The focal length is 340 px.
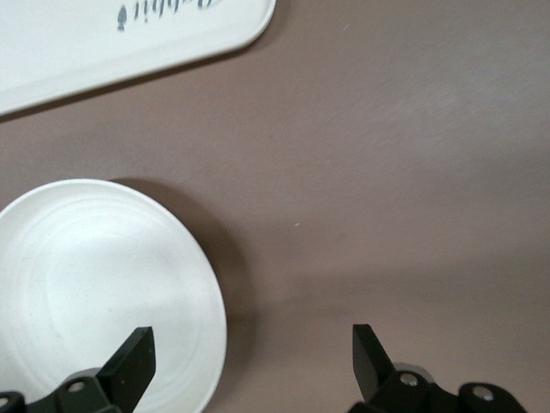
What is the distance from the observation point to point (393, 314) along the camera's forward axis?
0.753 ft

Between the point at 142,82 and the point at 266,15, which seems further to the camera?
the point at 142,82

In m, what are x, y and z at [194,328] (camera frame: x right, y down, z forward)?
(-0.058, 0.089, 0.243)

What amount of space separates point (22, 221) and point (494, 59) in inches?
13.13

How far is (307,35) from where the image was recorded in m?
0.221

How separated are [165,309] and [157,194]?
0.085 m

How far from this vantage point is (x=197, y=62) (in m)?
0.232

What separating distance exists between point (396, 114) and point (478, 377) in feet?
0.607

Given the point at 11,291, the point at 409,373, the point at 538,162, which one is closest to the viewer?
the point at 409,373

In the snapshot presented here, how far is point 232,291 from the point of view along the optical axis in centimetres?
24.5

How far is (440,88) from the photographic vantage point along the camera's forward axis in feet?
0.696

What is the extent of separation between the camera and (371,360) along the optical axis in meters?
0.116

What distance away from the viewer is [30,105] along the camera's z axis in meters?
0.247

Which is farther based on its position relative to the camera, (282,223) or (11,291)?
(11,291)

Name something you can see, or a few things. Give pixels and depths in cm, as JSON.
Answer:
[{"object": "plate", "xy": [92, 294], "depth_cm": 25.6}]

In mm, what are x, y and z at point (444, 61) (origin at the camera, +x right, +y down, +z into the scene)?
(107, -91, 211)

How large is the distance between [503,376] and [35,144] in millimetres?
373

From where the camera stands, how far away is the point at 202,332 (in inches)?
9.43
